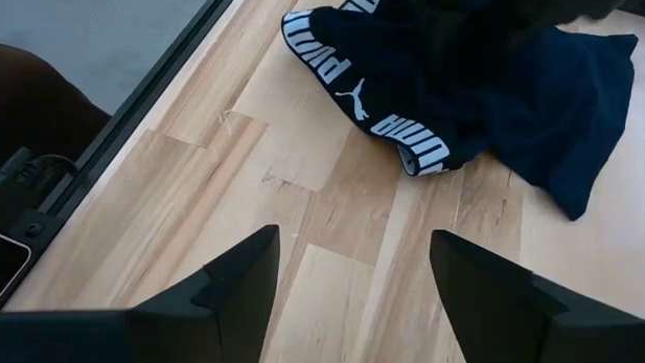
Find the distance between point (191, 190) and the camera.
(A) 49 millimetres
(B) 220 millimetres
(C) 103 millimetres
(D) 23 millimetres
B
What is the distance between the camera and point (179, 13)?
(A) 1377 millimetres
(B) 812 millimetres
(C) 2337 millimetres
A
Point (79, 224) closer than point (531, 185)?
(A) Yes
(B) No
A
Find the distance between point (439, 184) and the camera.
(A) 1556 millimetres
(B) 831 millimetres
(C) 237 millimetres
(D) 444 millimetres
C
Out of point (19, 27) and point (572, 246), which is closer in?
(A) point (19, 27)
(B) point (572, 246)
B
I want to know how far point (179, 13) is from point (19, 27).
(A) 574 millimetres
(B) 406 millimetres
A
